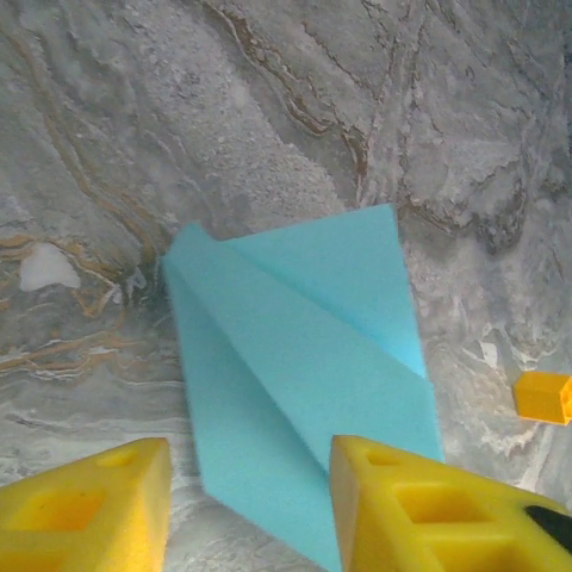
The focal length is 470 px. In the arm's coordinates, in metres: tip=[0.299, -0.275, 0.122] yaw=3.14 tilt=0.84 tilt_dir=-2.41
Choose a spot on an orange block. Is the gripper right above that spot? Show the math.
Orange block: pixel (547, 397)
Going straight down, the gripper lands at: (66, 396)
Gap right in the picture ≈ 0.400 m
Gap up in the picture ≈ -0.038 m
Picture right, in the arm's axes = (cos(yaw), sin(yaw)) = (cos(3.14), sin(3.14)) = (-1.000, 0.002)
Picture up, in the arm's axes = (-sin(yaw), cos(yaw)) = (-0.002, -1.000)
Move = gap right × picture right + gap up × picture up = 0.400 × (-1.000, 0.002) + (-0.038) × (-0.002, -1.000) = (-0.400, 0.039) m
Goal = tip + move = (0.299, -0.275) + (-0.400, 0.039) = (-0.101, -0.236) m
Distance to move = √((-0.400)² + 0.039²) = 0.402 m
Lined up (within 0.02 m)? 0.402 ≥ 0.02, so no
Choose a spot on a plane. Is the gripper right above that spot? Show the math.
Plane: pixel (308, 356)
Going straight down, the gripper lands at: (66, 396)
Gap right in the picture ≈ 0.068 m
Gap up in the picture ≈ 0.015 m
Picture right, in the arm's axes = (cos(yaw), sin(yaw)) = (cos(3.14), sin(3.14)) = (-1.000, 0.002)
Picture up, in the arm's axes = (-sin(yaw), cos(yaw)) = (-0.002, -1.000)
Move = gap right × picture right + gap up × picture up = 0.068 × (-1.000, 0.002) + 0.015 × (-0.002, -1.000) = (-0.068, -0.015) m
Goal = tip + move = (0.299, -0.275) + (-0.068, -0.015) = (0.231, -0.290) m
Distance to move = √((-0.068)² + (-0.015)²) = 0.070 m
Lined up (within 0.02 m)? 0.070 ≥ 0.02, so no
